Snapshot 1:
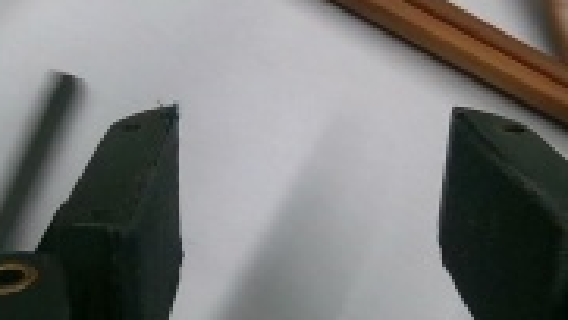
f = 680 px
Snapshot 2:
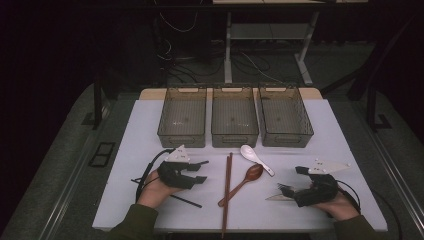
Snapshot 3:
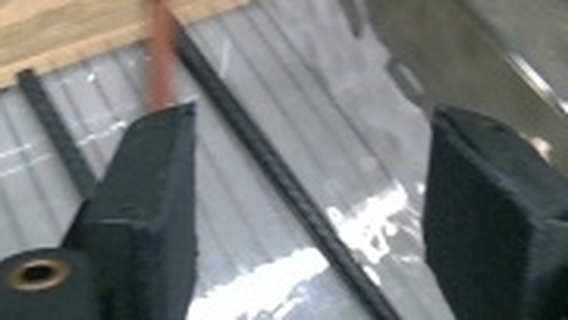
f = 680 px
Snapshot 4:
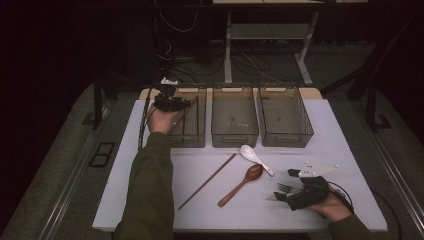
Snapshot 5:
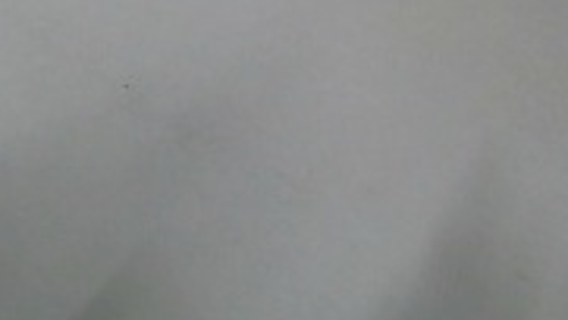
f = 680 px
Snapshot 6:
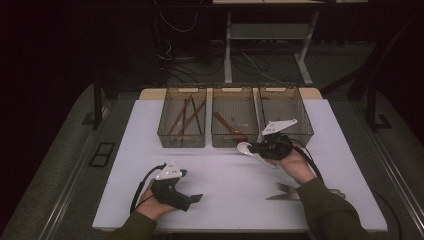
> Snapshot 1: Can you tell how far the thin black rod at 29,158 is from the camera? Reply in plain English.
The range from the camera to the thin black rod at 29,158 is 147 millimeters.
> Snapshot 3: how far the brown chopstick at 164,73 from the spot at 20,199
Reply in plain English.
Measured in 3D, the distance from the brown chopstick at 164,73 to the spot at 20,199 is 63 millimeters.
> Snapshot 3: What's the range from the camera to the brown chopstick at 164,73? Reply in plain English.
Relative to the camera, the brown chopstick at 164,73 sits at a depth of 229 millimeters.
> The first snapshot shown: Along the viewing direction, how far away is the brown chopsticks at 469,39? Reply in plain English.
The distance from the camera to the brown chopsticks at 469,39 comes out to 172 millimeters.
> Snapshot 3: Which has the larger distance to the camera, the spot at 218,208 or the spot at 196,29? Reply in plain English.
Between the spot at 218,208 and the spot at 196,29, the object deeper in the scene is the spot at 196,29.
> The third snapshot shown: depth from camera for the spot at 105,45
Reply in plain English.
The picture puts the spot at 105,45 at a depth of 232 millimeters.
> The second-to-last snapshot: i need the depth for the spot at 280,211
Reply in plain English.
From where the picture was taken, the spot at 280,211 is about 138 millimeters away.
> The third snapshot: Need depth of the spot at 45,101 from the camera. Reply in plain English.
The camera depth at the spot at 45,101 is 217 millimeters.
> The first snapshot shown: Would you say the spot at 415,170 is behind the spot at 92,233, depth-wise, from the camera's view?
Yes
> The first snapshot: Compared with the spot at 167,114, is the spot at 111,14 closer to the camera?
No
